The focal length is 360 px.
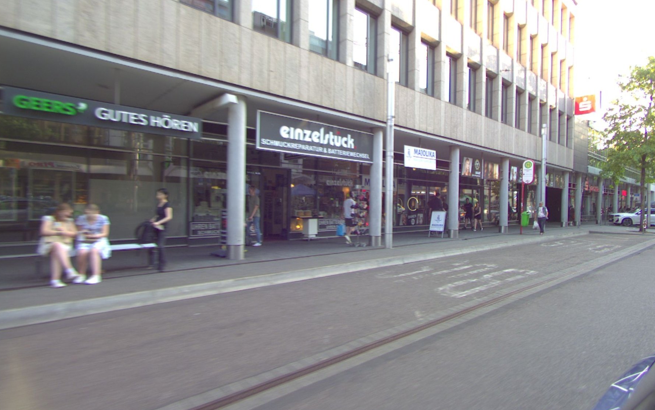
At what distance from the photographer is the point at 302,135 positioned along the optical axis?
10094 mm

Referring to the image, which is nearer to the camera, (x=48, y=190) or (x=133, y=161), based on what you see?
(x=48, y=190)

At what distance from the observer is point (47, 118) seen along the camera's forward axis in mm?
6399

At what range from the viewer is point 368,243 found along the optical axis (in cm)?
1226

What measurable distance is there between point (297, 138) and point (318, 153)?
0.81 metres

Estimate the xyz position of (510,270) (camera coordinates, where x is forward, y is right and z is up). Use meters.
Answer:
(8.58, 4.33, -1.49)

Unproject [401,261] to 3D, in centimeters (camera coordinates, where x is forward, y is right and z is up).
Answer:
(928, 189, -138)

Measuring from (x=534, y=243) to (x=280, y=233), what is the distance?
10286 millimetres

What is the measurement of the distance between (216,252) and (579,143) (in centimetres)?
2715

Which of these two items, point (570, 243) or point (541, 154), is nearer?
point (570, 243)

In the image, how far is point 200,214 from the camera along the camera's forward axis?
11728 millimetres

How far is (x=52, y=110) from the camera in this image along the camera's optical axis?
6364 mm

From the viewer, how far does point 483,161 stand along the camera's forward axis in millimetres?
17145

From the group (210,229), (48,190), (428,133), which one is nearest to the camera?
(48,190)

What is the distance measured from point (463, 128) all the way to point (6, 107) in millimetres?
14325

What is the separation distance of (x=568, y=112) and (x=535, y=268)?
2012 centimetres

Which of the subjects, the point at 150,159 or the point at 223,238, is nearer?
the point at 223,238

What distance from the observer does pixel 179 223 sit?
11029 millimetres

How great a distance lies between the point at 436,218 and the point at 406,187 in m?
7.77

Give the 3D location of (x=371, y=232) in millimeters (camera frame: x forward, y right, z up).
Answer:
(12147, 1451, -891)

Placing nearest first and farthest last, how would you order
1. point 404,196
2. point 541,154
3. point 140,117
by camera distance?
1. point 140,117
2. point 541,154
3. point 404,196

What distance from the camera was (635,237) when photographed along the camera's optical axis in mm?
18302

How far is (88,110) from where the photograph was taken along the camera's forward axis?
6795mm
